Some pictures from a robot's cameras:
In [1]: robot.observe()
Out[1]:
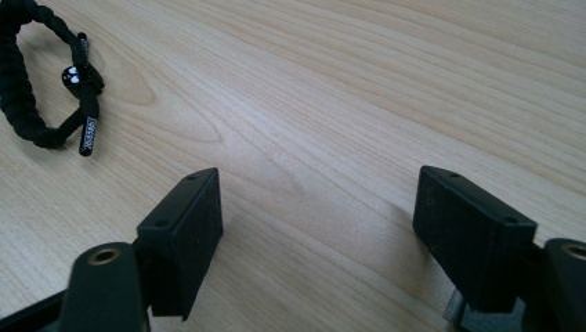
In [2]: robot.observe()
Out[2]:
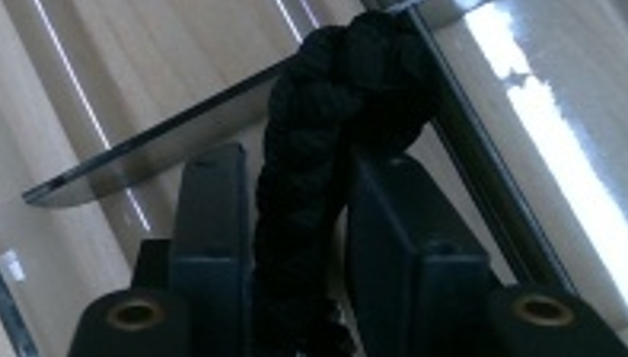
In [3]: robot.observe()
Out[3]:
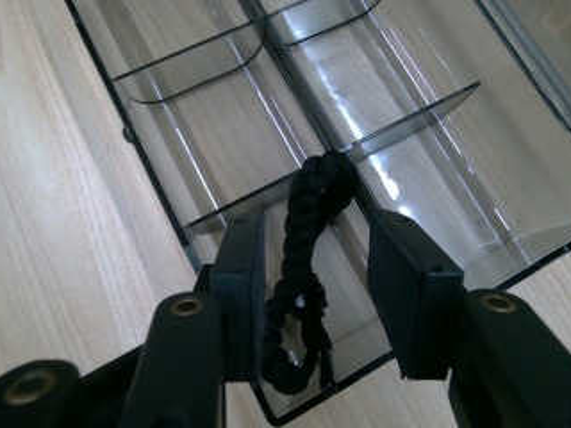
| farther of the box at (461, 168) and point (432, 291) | the box at (461, 168) |
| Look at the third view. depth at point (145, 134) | 16.0 centimetres |
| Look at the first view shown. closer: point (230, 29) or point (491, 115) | point (491, 115) |
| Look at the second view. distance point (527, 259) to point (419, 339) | 5.4 centimetres |
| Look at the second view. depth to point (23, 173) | 11.8 centimetres |
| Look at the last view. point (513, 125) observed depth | 17.4 centimetres |
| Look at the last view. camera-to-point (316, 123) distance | 16.5 centimetres |
